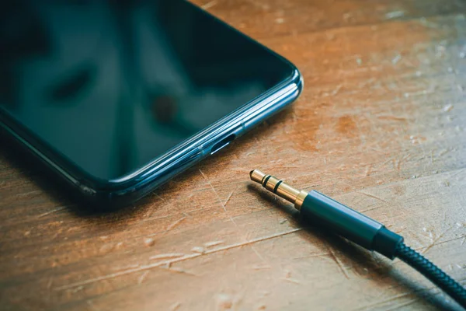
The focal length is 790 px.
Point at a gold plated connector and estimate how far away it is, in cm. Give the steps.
Position in the image: (279, 187)
Opposite edges: (249, 172), (303, 200)
Apparent span = √((303 - 249)² + (200 - 172)²) = 61 px
Actual span ≈ 1.5 cm
Depth = focal length × actual span / apparent span = 790 × 1.5 / 61 = 19.4 cm
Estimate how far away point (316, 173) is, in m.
0.202
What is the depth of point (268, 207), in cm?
19.1
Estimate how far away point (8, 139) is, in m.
0.193
